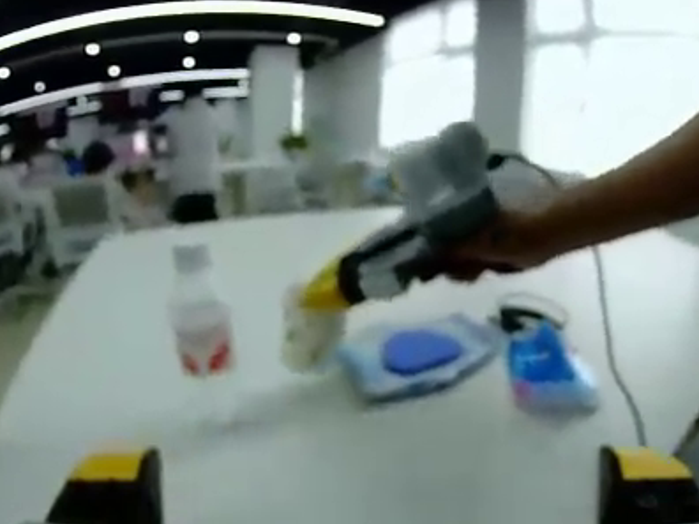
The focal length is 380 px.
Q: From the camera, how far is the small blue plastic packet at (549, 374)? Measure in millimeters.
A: Estimated at 376 millimeters.
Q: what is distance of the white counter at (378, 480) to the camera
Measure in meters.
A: 0.268 meters.
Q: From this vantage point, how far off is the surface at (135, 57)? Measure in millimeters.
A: I'd estimate 4809 millimeters.
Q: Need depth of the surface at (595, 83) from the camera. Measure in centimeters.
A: Close to 210.4 centimeters.
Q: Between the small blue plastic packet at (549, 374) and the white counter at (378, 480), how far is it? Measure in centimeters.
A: I'd say 24.2 centimeters.
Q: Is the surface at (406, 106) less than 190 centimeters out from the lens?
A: No
